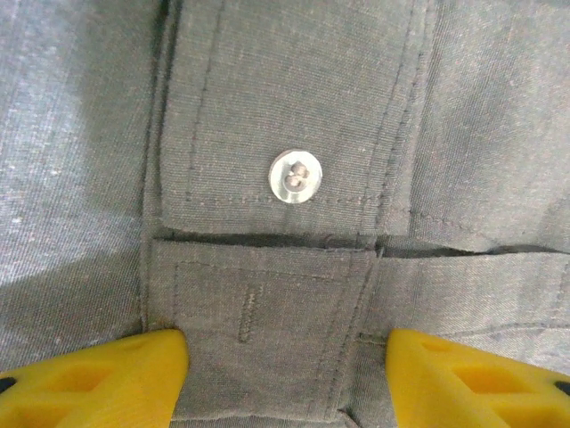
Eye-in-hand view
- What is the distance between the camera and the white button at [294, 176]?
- ~0.078 m
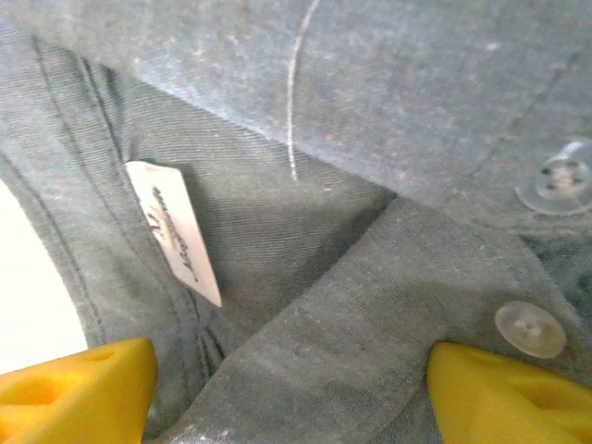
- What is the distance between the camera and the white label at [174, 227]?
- ~0.105 m
